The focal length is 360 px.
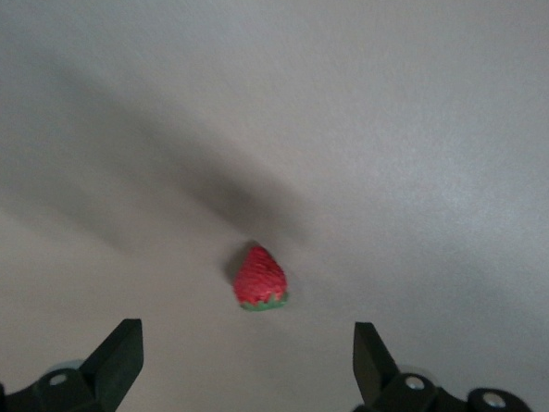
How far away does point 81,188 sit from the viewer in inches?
8.11

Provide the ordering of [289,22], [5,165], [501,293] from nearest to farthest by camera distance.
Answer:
[289,22], [5,165], [501,293]

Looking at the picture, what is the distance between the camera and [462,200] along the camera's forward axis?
0.687 feet

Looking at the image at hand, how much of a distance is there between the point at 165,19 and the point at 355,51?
0.098 m

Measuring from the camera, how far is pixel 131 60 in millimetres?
186

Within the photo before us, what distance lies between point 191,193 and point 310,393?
0.162m

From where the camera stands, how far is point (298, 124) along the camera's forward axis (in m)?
0.196

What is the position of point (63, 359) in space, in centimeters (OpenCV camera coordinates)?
(-14.4, 10.5, 24.1)

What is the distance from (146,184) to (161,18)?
8.8cm

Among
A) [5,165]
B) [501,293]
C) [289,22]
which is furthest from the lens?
[501,293]

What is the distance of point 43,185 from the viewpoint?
0.206 m

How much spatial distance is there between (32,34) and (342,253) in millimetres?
206

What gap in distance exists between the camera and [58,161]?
0.202 metres

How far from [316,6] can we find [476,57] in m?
0.088

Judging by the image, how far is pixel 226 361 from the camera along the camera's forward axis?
241mm

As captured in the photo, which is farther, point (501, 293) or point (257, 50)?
point (501, 293)

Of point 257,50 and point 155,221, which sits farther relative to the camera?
point 155,221

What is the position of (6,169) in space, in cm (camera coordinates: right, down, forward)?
(-15.4, -2.1, 20.3)

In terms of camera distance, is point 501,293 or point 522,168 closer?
point 522,168

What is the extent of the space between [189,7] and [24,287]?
19.6cm

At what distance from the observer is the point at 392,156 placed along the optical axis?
0.201 meters

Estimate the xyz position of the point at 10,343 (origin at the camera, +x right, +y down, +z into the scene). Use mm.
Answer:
(-177, 92, 237)

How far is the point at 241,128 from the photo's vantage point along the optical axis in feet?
0.645
